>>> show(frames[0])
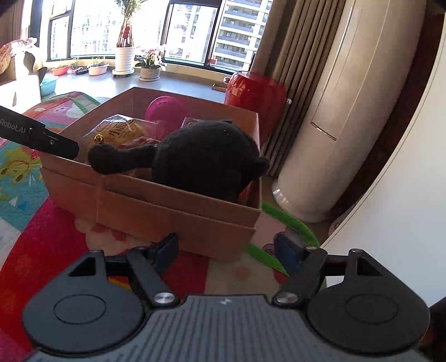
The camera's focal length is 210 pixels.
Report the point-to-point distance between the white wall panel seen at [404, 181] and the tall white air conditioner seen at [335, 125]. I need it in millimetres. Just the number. 365
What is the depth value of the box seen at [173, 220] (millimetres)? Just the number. 141
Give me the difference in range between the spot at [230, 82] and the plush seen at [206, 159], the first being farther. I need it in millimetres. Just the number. 666
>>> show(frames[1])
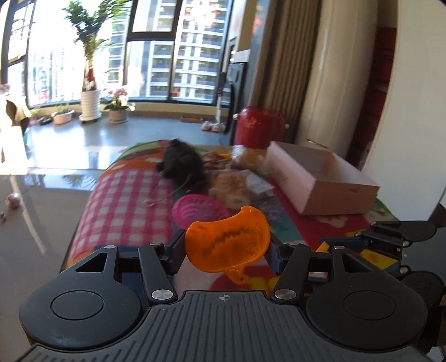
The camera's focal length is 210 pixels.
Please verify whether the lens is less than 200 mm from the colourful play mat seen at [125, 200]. no
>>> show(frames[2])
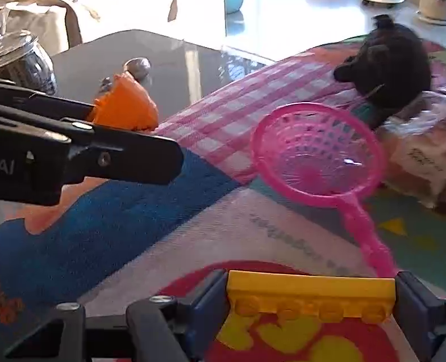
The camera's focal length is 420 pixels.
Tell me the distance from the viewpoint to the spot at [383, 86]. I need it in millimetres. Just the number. 313
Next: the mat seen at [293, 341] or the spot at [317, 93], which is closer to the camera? mat seen at [293, 341]
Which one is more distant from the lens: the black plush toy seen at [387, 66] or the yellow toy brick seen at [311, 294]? black plush toy
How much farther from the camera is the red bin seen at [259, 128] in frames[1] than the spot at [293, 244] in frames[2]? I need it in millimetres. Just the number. 787
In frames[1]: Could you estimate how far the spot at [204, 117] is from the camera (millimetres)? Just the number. 2736
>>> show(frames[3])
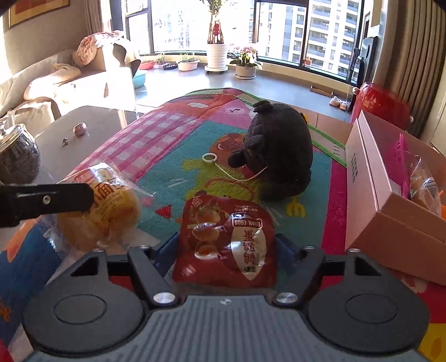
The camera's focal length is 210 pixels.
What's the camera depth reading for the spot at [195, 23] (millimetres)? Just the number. 2394
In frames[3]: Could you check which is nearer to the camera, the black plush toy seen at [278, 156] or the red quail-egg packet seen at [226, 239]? red quail-egg packet
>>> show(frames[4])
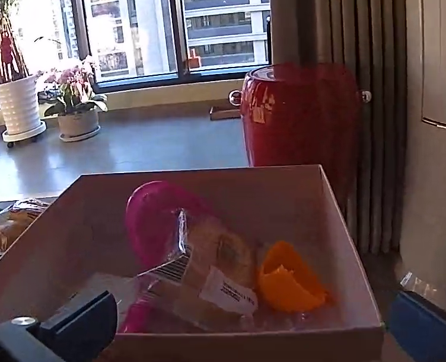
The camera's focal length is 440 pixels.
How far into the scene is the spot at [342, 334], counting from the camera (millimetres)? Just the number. 150
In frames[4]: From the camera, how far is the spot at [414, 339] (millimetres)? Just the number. 107
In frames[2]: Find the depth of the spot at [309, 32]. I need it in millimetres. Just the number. 2168
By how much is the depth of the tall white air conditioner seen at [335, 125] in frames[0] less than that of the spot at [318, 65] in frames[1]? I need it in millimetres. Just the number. 221
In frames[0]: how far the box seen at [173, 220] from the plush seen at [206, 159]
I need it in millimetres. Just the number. 48
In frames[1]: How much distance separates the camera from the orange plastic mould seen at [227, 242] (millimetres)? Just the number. 121
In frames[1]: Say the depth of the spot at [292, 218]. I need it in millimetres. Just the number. 341
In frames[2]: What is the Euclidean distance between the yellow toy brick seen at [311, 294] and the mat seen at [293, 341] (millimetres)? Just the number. 81
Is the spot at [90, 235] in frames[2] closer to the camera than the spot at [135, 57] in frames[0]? yes
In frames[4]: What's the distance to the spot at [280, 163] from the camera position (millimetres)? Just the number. 909
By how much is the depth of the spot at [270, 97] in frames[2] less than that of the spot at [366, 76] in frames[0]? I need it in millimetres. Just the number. 149
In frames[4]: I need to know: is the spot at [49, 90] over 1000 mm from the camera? yes
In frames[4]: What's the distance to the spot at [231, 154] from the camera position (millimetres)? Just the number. 2094
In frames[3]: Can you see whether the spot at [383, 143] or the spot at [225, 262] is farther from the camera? spot at [383, 143]
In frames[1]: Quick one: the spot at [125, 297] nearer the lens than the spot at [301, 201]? yes
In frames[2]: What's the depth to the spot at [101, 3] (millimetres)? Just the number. 1374
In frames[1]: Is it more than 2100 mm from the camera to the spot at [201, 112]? yes
